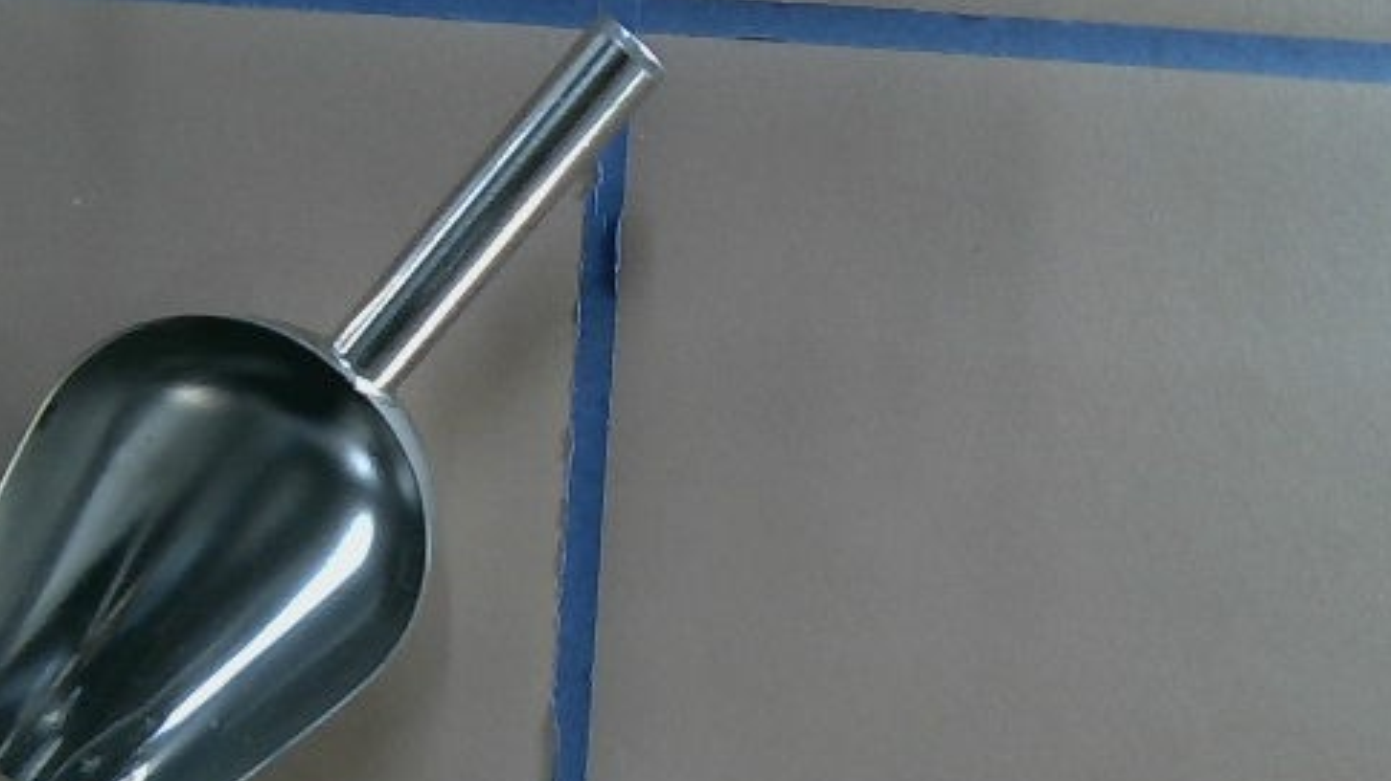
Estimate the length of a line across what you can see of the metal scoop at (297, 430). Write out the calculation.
Actual size ≈ 22.9 cm
Endpoints: (15, 780), (621, 28)
Size in the image = √((621 − 15)² + (780 − 28)²) = 966 px
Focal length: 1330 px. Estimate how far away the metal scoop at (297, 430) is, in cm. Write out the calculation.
Depth = focal length × actual size ÷ size in the image = 1330 × 22.9 ÷ 966 = 31.5 cm
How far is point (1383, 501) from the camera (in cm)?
34.5
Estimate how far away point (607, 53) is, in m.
0.281
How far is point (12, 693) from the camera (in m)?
0.320
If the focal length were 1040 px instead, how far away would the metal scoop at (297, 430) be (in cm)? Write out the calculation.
Depth = focal length × actual size ÷ size in the image = 1040 × 22.9 ÷ 966 = 24.7 cm
